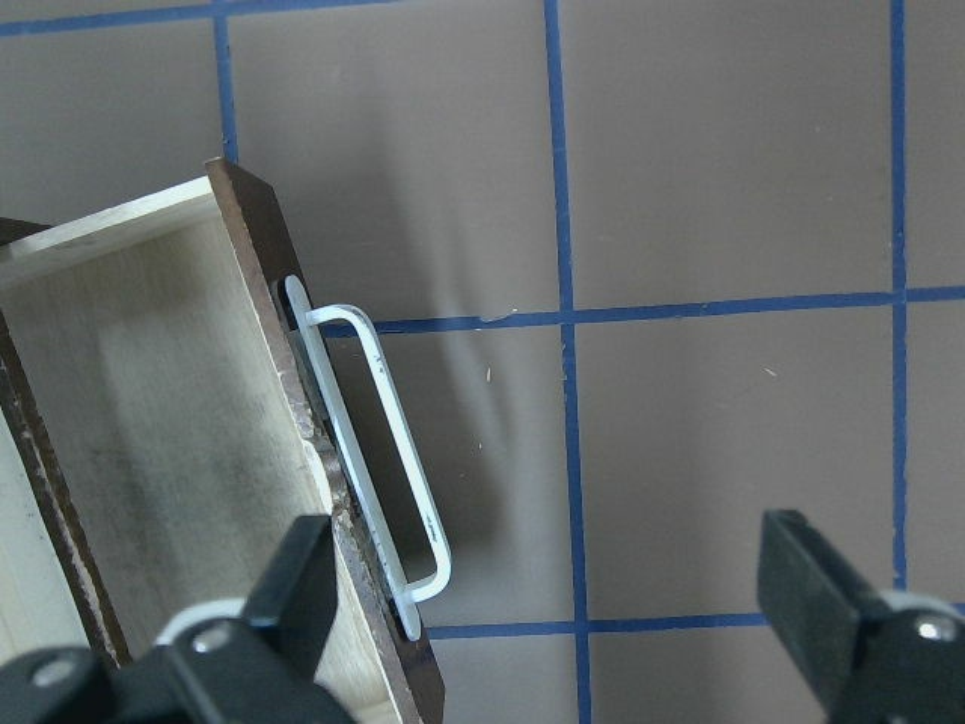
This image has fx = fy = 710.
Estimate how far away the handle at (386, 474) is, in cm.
38.6
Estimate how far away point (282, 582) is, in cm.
11.8
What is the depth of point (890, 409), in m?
0.507
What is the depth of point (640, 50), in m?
0.487
